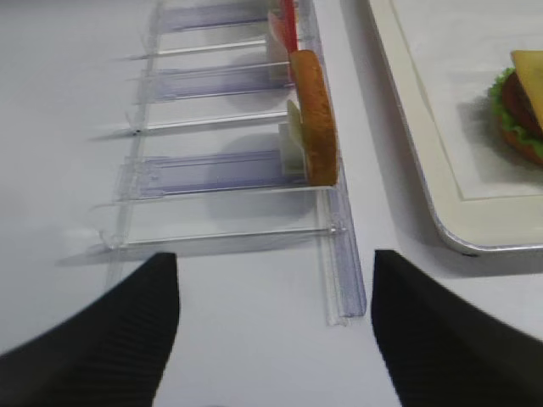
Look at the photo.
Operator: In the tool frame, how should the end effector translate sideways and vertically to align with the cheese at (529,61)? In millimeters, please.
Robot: You'd move 199 mm right and 40 mm up.
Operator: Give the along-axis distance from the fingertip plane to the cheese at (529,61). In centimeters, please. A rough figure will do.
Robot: About 23 cm, forward only.
